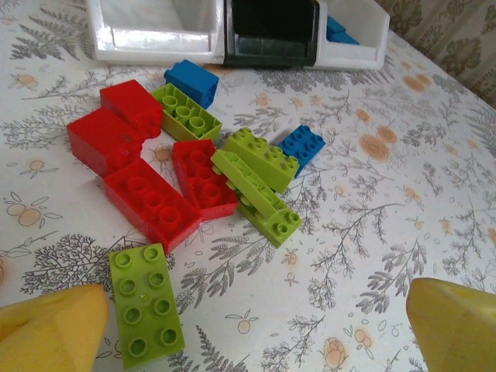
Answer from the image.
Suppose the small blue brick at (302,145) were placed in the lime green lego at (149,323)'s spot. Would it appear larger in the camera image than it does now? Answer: Yes.
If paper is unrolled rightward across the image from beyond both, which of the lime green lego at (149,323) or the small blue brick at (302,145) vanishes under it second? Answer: The small blue brick.
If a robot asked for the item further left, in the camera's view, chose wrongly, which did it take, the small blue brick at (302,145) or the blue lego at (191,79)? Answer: The small blue brick.
